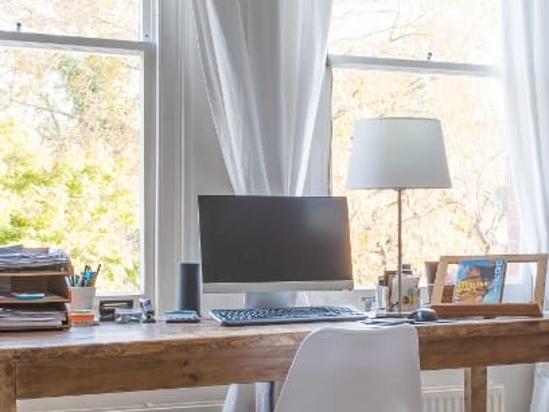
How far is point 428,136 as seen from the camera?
3.49 meters

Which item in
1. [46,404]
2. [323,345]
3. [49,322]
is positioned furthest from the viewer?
[46,404]

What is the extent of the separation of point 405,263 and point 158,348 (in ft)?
5.27

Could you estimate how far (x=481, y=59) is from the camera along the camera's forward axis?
4.37 m

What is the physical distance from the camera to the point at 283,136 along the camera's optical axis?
3.85m

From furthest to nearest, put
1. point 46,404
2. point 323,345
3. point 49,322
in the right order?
point 46,404 → point 49,322 → point 323,345

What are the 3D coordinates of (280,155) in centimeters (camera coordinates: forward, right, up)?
(384, 3, 18)

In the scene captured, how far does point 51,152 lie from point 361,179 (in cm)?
108

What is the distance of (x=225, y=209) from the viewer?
345 centimetres

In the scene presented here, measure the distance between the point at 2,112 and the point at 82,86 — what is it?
11.1 inches

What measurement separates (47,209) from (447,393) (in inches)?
64.1

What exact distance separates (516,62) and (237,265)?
1.58m

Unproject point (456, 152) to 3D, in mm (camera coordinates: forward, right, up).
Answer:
(4323, 739, 217)

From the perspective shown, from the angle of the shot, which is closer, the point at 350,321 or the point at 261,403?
the point at 350,321

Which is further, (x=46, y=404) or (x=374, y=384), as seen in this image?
(x=46, y=404)

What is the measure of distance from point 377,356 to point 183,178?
1.44 meters

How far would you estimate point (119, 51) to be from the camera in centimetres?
390

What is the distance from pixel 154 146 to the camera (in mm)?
3898

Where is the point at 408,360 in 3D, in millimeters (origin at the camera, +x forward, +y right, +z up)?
(2716, 342, -395)

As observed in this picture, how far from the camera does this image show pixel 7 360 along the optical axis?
270 cm

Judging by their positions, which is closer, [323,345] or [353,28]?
[323,345]

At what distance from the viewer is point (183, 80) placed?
12.8 feet

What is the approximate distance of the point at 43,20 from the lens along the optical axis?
3838 mm
